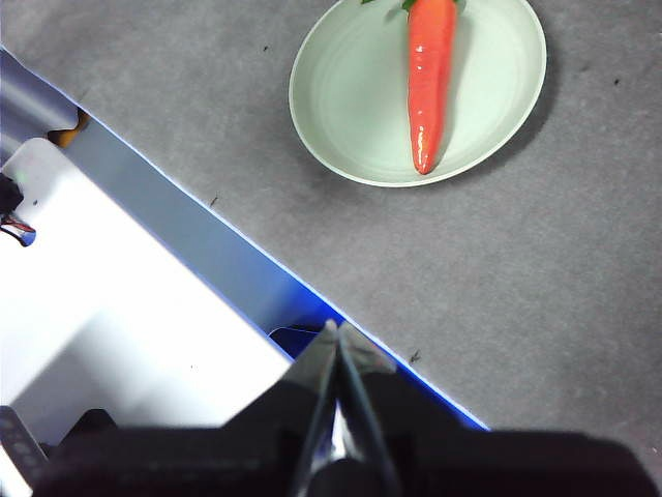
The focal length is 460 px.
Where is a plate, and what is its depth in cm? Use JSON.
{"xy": [357, 93], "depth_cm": 40.1}
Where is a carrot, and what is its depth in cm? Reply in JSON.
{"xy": [429, 84], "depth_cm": 34.8}
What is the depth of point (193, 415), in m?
0.375
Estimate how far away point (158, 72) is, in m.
0.476
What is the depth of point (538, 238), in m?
0.323
